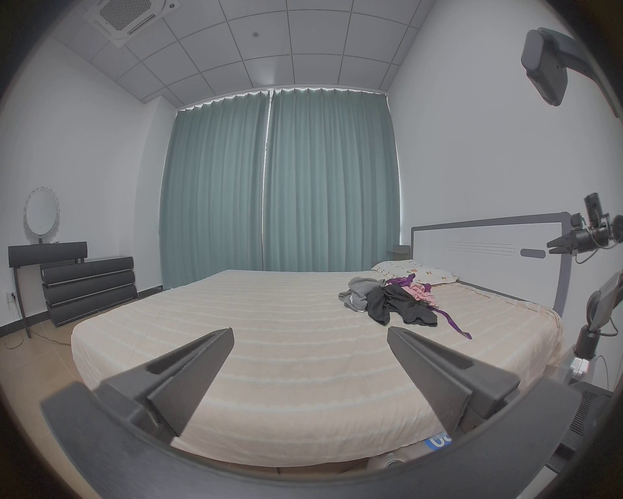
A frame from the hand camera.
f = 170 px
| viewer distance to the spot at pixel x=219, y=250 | 197.2 centimetres. |
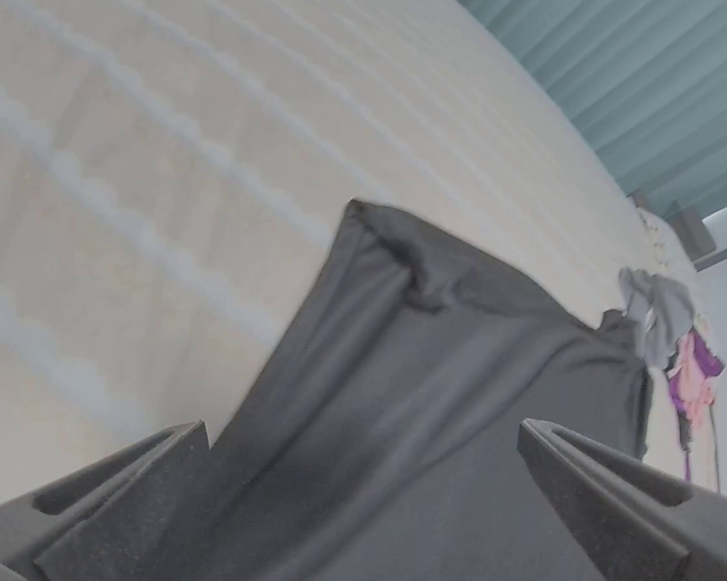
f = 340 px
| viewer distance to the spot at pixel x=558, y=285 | 40.5 centimetres. |
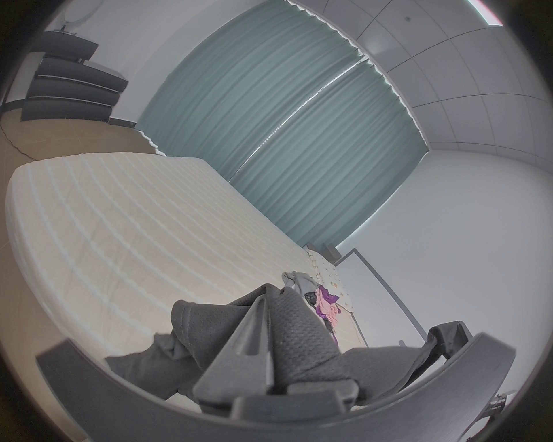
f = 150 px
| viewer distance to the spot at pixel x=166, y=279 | 33.4 centimetres. |
